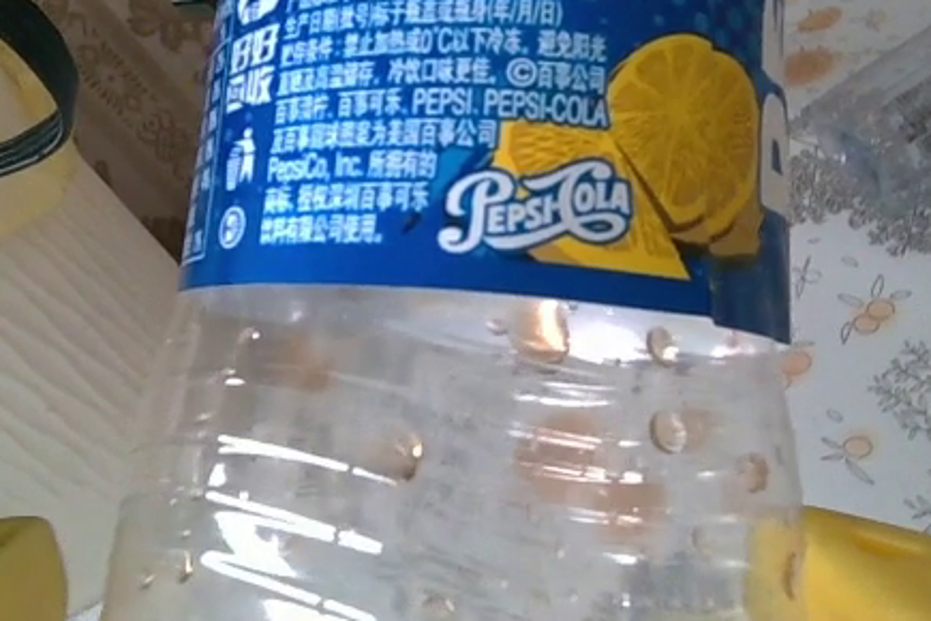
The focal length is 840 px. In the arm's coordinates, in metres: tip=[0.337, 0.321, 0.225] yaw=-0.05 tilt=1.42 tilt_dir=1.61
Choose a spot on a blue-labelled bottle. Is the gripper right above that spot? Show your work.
Blue-labelled bottle: pixel (467, 480)
Spot straight below the gripper: (406, 551)
Offset right in the picture ≈ 0.018 m
Offset up in the picture ≈ -0.010 m (measured parallel to the ground, though from here the point appears above the landing spot)
Picture right, in the arm's axes = (cos(yaw), sin(yaw)) = (cos(-0.05), sin(-0.05)) = (0.999, -0.050)
Picture up, in the arm's axes = (-sin(yaw), cos(yaw)) = (0.050, 0.999)
Move = offset right * picture right + offset up * picture up = 0.018 * (0.999, -0.050) + (-0.010) * (0.050, 0.999) = (0.017, -0.011) m
New position = tip + move = (0.337, 0.321) + (0.017, -0.011) = (0.354, 0.310) m
Length of the move = sqrt(0.017^2 + (-0.011)^2) = 0.02025 m
Lined up (within 0.02 m)? 0.02025 >= 0.02, so no
